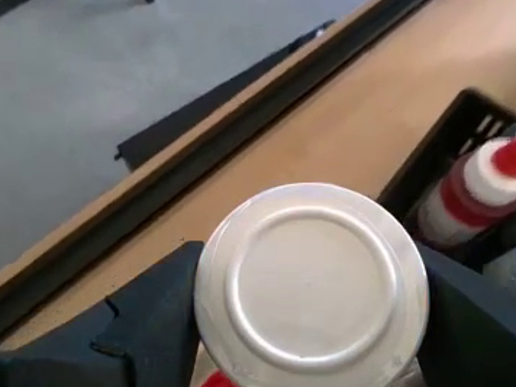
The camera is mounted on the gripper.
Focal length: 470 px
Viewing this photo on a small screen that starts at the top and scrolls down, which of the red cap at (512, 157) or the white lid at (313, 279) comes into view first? the red cap
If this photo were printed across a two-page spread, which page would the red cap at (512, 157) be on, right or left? right
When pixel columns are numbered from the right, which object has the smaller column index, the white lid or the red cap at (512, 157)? the red cap
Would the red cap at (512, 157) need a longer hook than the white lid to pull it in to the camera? yes
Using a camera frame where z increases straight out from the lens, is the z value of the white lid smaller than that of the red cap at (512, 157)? yes
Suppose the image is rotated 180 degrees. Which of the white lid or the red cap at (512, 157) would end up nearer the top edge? the white lid
